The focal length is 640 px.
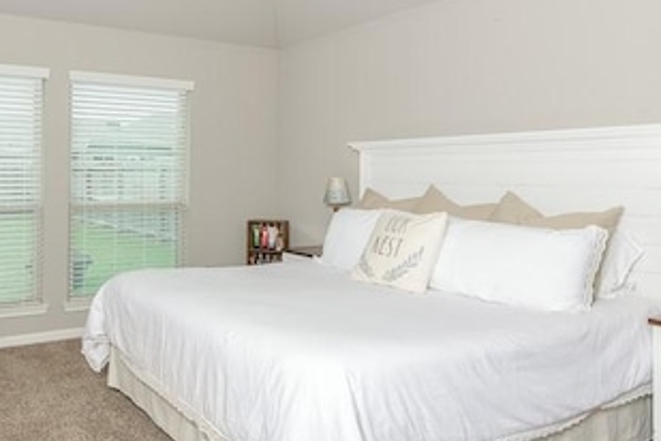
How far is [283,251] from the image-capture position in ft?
17.3

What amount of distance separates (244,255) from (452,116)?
7.65 feet

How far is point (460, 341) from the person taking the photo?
238 cm

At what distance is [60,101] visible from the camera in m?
4.57

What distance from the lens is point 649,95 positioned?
134 inches

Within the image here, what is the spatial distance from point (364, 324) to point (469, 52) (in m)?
2.35

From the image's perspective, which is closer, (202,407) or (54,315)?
(202,407)

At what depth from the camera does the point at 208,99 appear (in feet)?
17.8

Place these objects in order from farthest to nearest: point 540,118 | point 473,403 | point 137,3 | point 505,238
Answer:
point 137,3 > point 540,118 > point 505,238 > point 473,403

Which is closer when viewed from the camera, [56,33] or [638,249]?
[638,249]

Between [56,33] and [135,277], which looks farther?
[56,33]

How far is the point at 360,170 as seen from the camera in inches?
195

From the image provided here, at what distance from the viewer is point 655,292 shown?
3351mm

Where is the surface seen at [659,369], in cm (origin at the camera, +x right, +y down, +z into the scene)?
(134, 61, 297)

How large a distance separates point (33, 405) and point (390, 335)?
2.17 metres

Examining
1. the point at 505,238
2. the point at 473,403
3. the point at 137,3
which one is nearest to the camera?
the point at 473,403

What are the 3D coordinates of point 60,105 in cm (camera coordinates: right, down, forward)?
(-207, -88, 457)

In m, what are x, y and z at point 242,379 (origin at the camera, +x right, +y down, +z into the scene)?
(-0.32, 0.56, 2.27)

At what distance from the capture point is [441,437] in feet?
7.29

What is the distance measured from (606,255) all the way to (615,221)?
6.7 inches

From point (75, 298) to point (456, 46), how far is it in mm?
3377

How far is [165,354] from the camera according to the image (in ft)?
9.18

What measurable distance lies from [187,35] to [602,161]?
331 cm
